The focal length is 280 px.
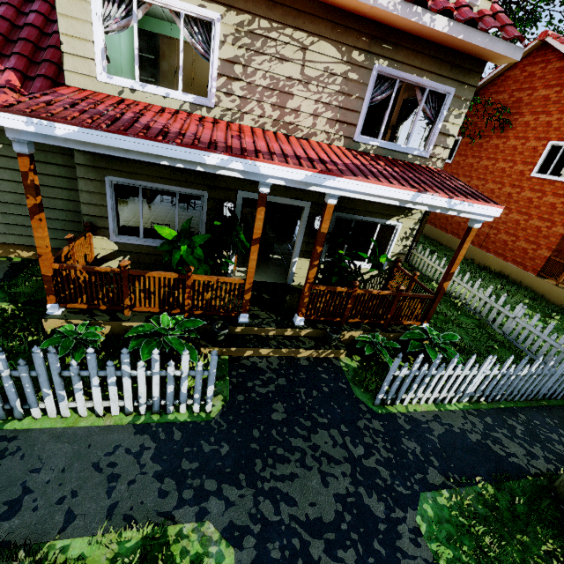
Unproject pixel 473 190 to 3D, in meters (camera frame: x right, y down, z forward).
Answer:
(4.05, -1.93, 5.96)

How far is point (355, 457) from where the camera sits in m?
4.16

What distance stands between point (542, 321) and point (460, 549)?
9535mm

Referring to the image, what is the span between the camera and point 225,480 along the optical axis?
11.7 ft

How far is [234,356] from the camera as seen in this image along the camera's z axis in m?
5.44

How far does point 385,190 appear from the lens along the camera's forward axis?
15.8 feet

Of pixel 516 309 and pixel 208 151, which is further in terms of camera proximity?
pixel 516 309

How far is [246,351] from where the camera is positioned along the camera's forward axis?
17.9 feet

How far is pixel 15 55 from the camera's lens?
5.51 m

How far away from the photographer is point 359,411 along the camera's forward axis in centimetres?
493

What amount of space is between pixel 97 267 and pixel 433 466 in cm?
622

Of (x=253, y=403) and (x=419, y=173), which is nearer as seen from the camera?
(x=253, y=403)

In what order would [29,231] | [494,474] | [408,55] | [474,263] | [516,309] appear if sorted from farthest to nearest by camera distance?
[474,263], [516,309], [29,231], [408,55], [494,474]

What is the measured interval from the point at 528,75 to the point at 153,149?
17.7m

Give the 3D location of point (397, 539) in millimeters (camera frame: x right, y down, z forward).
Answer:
(1386, 3083, 3373)

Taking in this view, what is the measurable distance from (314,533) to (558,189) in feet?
49.6

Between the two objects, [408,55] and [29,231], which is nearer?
[408,55]

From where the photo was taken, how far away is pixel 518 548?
356 centimetres

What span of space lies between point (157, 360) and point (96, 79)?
16.5ft

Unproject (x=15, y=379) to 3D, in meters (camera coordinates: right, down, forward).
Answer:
(-3.95, 1.44, 4.18)

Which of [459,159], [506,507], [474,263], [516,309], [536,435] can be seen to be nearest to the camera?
[506,507]

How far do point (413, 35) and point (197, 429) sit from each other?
8.06m

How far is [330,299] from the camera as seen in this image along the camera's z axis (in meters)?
6.00
